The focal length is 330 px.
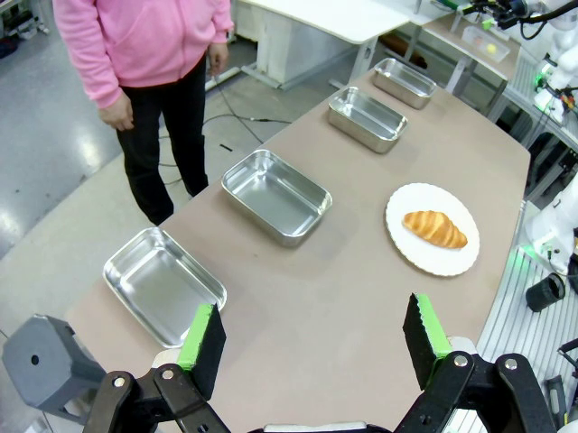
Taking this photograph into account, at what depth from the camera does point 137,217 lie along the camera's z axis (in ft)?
5.139

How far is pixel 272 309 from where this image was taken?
0.519 meters

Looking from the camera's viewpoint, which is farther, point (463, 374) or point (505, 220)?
point (505, 220)

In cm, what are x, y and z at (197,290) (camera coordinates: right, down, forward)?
(-15.1, 11.5, 51.8)

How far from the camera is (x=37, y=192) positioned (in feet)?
5.048

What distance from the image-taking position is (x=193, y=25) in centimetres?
72.7

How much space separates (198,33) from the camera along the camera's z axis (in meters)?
0.763

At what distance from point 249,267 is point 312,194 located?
0.182 meters

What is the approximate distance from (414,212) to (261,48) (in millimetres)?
1943

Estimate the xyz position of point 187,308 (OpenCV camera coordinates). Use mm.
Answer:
(-165, 142, 501)

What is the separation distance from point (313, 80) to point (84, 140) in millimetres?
1718

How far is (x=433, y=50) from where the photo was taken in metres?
3.048

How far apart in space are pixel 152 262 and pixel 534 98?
6.383ft

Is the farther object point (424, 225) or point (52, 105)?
point (52, 105)

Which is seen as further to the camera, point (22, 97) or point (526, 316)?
point (22, 97)

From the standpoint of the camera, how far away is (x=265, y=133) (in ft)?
6.522

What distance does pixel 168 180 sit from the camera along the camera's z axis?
5.593ft

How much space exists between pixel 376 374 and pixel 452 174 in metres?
0.534

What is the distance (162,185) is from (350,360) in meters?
1.103

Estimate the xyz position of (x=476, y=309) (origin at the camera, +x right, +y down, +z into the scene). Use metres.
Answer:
(0.374, 0.177, 0.564)

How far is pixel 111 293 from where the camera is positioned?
19.17 inches

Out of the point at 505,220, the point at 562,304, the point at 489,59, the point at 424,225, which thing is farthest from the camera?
the point at 489,59

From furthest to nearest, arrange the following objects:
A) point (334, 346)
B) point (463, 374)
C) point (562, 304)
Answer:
point (562, 304)
point (334, 346)
point (463, 374)
